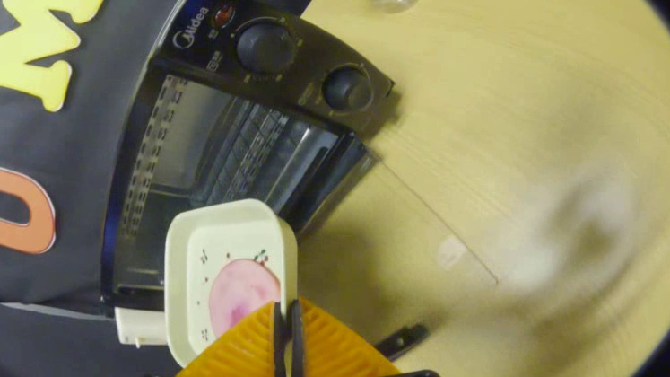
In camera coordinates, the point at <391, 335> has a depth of 20.0 centimetres.
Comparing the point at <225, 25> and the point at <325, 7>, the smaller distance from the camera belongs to the point at <225, 25>.
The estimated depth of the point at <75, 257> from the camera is 50.2 centimetres.
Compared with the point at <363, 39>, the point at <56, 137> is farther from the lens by 6.0 centimetres.
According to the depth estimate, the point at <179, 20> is 11.3 centimetres from the camera.
